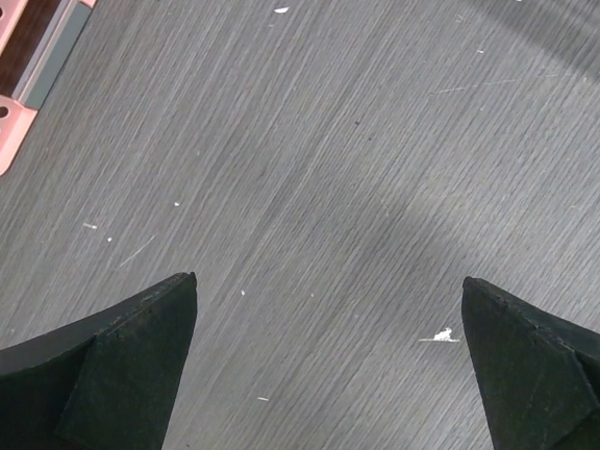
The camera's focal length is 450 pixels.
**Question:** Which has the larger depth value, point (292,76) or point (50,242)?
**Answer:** Point (50,242)

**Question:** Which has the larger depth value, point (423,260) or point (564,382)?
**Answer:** Point (423,260)

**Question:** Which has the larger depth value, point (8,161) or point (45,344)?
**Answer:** Point (8,161)

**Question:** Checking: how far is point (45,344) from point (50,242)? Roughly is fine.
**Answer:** 269 mm

